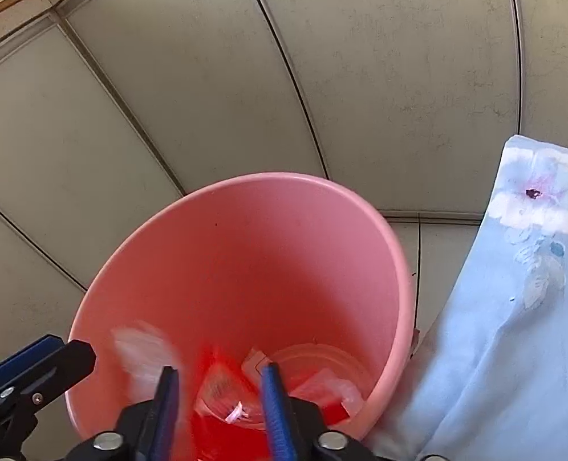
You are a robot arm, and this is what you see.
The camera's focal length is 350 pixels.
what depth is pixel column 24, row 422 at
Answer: 3.6 inches
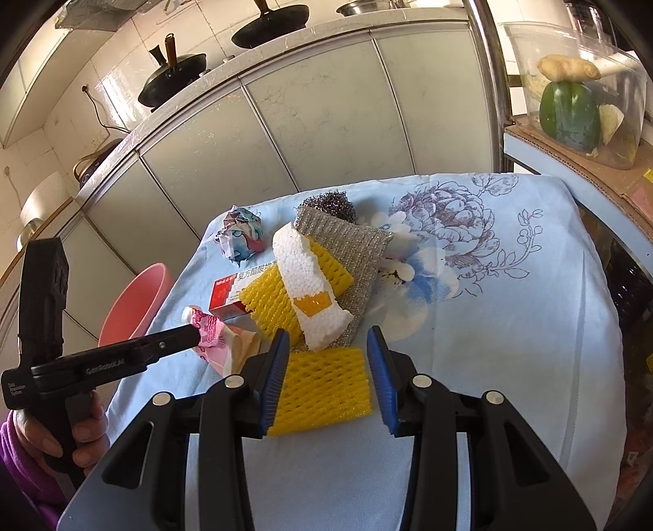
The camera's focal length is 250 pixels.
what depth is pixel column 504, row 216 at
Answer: 7.8 inches
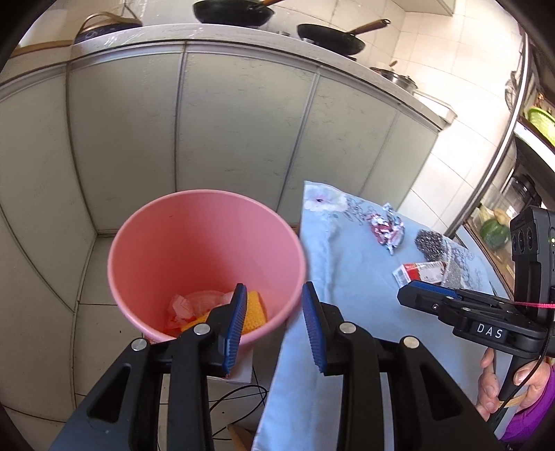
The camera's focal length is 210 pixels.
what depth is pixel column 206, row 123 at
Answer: 21.6 inches
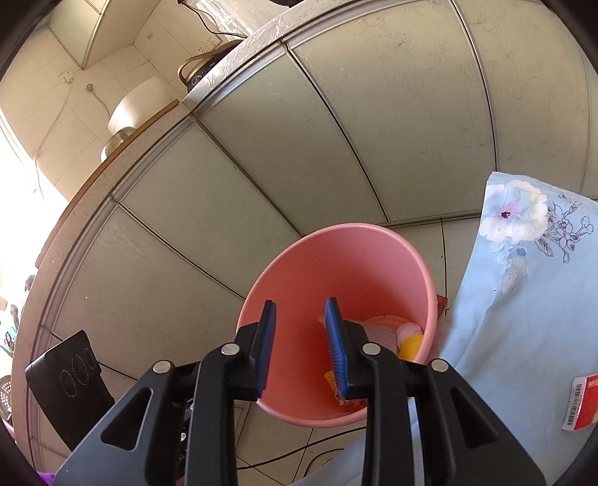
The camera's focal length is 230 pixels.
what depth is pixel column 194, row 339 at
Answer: 21.8 inches
